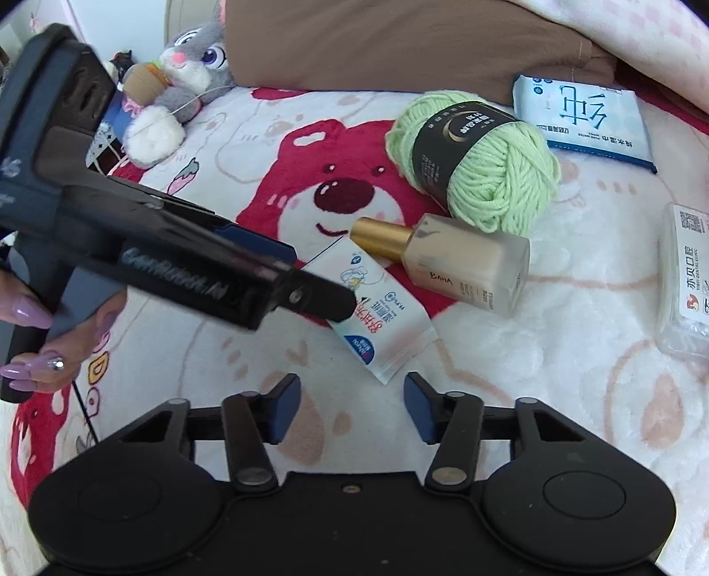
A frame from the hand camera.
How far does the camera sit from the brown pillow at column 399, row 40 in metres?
~0.261m
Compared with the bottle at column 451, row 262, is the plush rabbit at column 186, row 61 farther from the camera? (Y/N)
Y
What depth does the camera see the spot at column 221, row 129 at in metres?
~0.455m
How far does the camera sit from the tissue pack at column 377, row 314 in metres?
~0.170m
